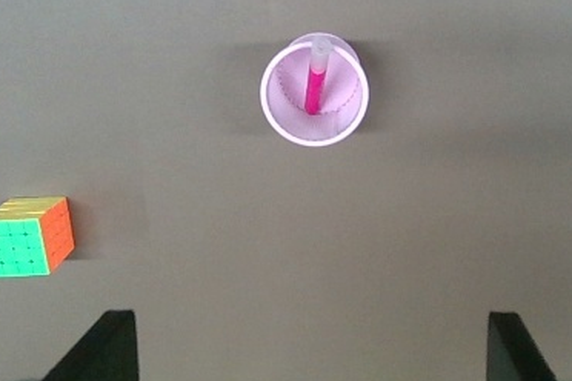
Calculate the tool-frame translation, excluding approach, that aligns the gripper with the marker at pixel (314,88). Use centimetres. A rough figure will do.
Left: 2 cm; up: 6 cm.
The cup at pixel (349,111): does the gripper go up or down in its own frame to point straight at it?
Up.
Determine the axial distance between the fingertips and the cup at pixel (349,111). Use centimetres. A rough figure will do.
About 39 cm.
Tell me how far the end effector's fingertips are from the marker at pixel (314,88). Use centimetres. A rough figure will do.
About 39 cm.
